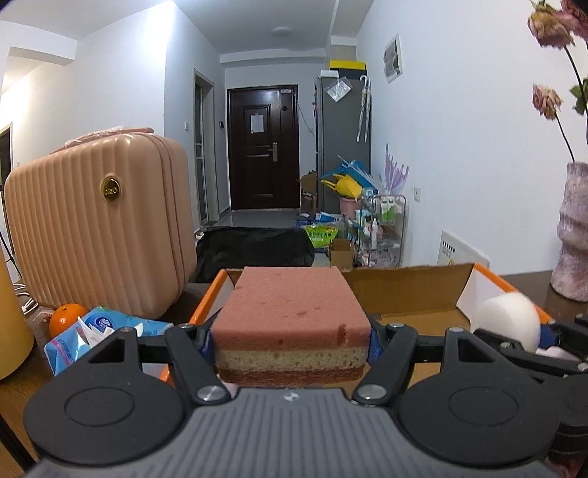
> Measure the layered pink sponge at pixel 290,313 to the ribbed suitcase at pixel 99,228, straight line. Tell me briefly.
~0.27m
> Report the depth value at the layered pink sponge at pixel 290,313. Tell me briefly.
It's about 0.12m away.
> How much distance separates the camera from pixel 281,361? Tell me briefly.
Pixel 281,361 sits about 0.11m away.
> Quick one: depth of the ribbed suitcase at pixel 99,228? Tell me briefly.
The camera is 0.26m from the ribbed suitcase at pixel 99,228.
> Camera distance of pixel 365,202? Tell me briefly.
Roughly 1.94m.
> Now find how far pixel 195,169 is from pixel 359,214. Tell me briefly.
Straight line: 2.08m.
> Tell me the distance from the viewpoint to pixel 359,214. Tell me briefly.
It's 2.16m away.
